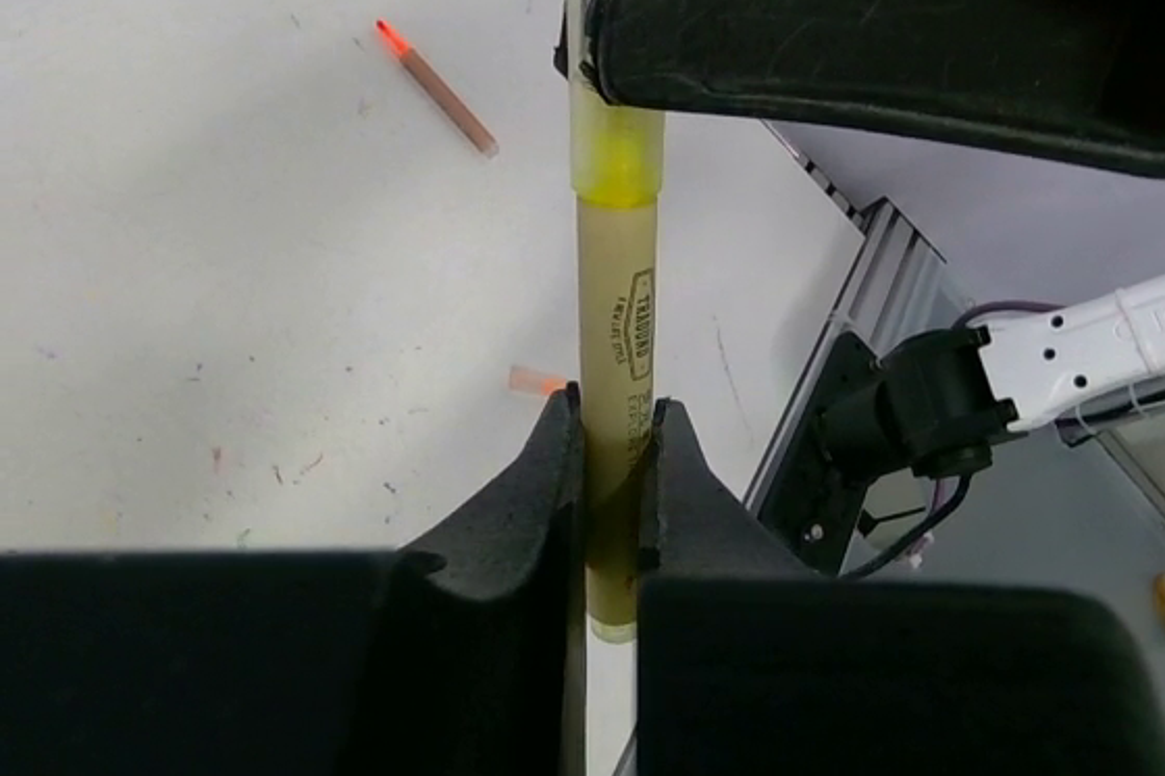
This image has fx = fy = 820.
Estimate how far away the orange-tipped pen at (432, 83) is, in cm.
50.5
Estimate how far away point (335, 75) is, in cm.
47.5
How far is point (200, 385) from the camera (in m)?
0.37
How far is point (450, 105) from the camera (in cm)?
51.1
